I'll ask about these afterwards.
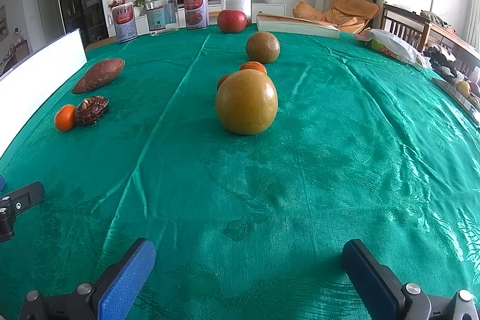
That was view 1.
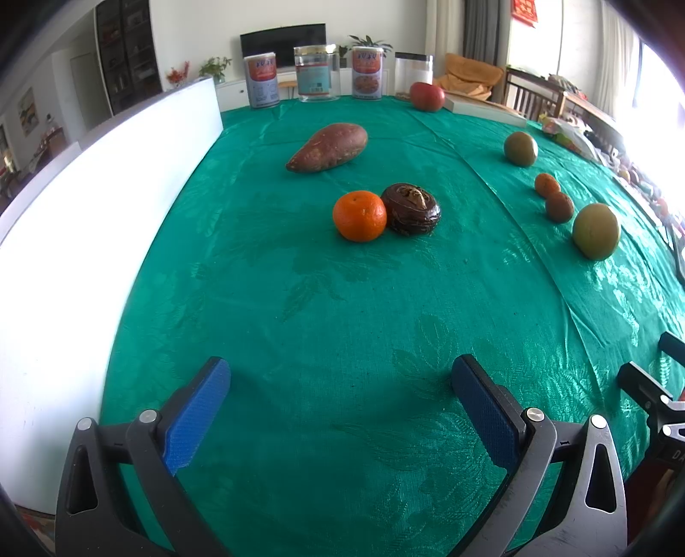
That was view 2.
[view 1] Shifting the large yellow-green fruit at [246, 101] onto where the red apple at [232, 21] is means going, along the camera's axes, 33 millimetres left, 293 millimetres up and 251 millimetres forward.
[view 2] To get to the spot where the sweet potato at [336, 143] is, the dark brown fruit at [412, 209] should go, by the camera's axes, 48 millimetres left, 77 millimetres up and 54 millimetres forward.
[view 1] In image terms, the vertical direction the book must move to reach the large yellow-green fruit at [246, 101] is down.
